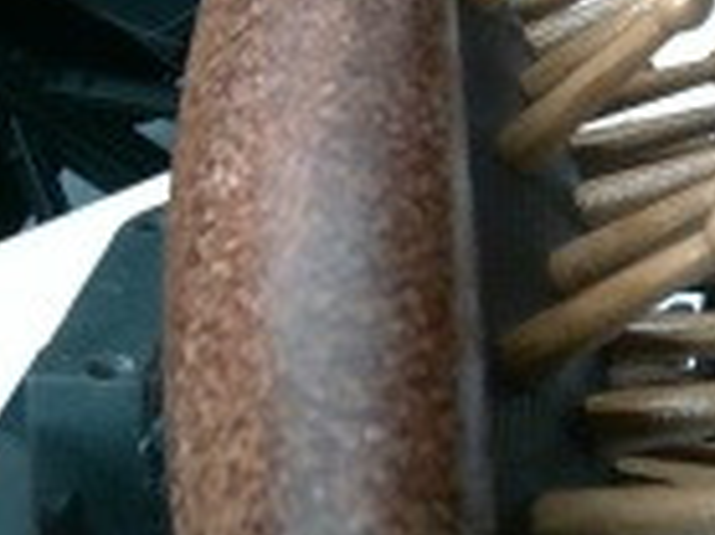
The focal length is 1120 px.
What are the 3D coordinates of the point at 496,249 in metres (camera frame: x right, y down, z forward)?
(0.009, -0.001, 0.075)

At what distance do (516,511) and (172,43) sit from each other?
5.616 feet

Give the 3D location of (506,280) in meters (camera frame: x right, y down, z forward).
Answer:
(0.010, 0.001, 0.075)

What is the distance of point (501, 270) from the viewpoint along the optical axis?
0.07 meters

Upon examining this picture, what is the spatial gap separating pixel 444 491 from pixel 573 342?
21 millimetres

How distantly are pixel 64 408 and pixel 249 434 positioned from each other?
26 mm

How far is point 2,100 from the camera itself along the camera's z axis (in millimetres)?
1562

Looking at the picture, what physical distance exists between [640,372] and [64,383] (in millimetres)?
41

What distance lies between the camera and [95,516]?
7.9cm

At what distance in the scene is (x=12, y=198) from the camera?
1.72m

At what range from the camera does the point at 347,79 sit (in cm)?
6.1

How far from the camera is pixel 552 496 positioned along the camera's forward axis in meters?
0.07

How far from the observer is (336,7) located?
0.207ft

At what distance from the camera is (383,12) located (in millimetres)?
63

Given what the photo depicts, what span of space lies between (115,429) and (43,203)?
1.58 meters

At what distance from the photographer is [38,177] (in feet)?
5.26

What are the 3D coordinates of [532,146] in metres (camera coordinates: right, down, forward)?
(0.012, -0.009, 0.079)
